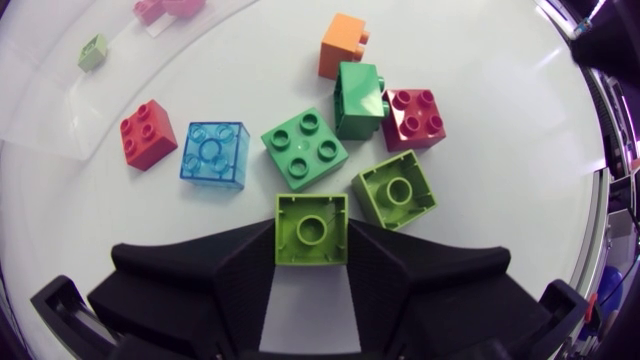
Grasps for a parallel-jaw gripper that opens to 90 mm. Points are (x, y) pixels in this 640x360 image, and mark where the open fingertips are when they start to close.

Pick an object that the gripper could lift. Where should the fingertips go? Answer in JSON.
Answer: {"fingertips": [[291, 93], [319, 227]]}

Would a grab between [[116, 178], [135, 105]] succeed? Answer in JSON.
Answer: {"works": false, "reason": "slips"}

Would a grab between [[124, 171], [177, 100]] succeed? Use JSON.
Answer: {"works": true}

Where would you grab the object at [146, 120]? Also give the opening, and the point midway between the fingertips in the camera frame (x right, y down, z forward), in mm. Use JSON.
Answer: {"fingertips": [[124, 159], [182, 114]], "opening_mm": 55, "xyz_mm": [-104, -16, 121]}

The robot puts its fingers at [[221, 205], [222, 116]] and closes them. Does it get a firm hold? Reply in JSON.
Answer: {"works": true}

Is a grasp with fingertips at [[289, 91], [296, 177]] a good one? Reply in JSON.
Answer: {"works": false, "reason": "misses"}

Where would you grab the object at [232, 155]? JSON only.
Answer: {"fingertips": [[218, 109], [221, 215]]}

